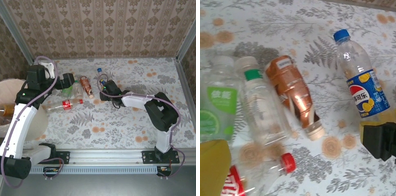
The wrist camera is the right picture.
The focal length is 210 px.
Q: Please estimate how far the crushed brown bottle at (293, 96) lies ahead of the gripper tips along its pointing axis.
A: The crushed brown bottle at (293, 96): 24.6 cm.
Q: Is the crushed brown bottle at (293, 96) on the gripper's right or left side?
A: Pretty sure it's left.
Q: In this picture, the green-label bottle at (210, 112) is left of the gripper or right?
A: I'm going with left.
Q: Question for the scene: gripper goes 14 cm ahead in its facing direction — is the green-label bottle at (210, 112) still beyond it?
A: yes
